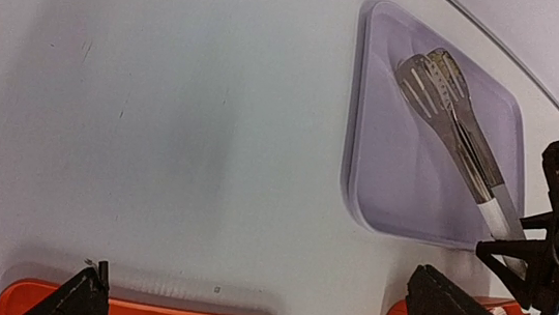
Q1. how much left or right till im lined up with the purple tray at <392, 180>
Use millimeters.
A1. From here, 113 mm right.

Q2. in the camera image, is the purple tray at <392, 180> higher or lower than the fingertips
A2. The purple tray at <392, 180> is higher in the camera image.

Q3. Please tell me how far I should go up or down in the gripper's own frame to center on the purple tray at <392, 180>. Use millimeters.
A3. You'd move 84 mm down.

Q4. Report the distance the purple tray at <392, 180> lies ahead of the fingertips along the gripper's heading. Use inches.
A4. The purple tray at <392, 180>: 6.6 in.

